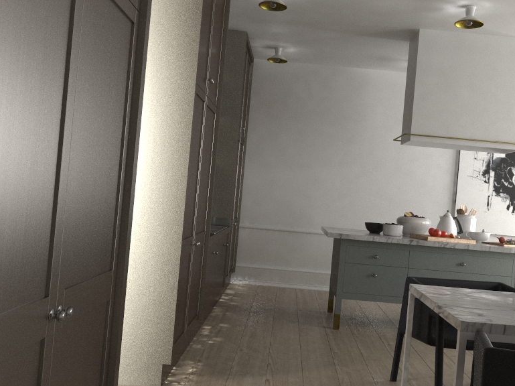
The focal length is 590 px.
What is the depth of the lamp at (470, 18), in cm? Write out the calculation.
Endpoints: (454, 24), (483, 24)
Physical size ~ 20.2 cm
Size in the image = 483 - 454 = 29 px
Depth = focal length * physical size / size in the image = 590 * 20.2 / 29 = 411.0 cm
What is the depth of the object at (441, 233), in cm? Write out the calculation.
Endpoints: (428, 231), (455, 236)
Physical size ~ 20.8 cm
Size in the image = sqrt((455 - 428)**2 + (236 - 231)**2) = 27 px
Depth = focal length * physical size / size in the image = 590 * 20.8 / 27 = 454.5 cm
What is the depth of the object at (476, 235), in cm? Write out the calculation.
Endpoints: (466, 237), (490, 233)
Physical size ~ 20.2 cm
Size in the image = sqrt((490 - 466)**2 + (237 - 233)**2) = 24 px
Depth = focal length * physical size / size in the image = 590 * 20.2 / 24 = 496.6 cm
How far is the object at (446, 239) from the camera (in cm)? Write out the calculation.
Endpoints: (409, 236), (475, 241)
Physical size ~ 50.7 cm
Size in the image = sqrt((475 - 409)**2 + (241 - 236)**2) = 66 px
Depth = focal length * physical size / size in the image = 590 * 50.7 / 66 = 453.2 cm
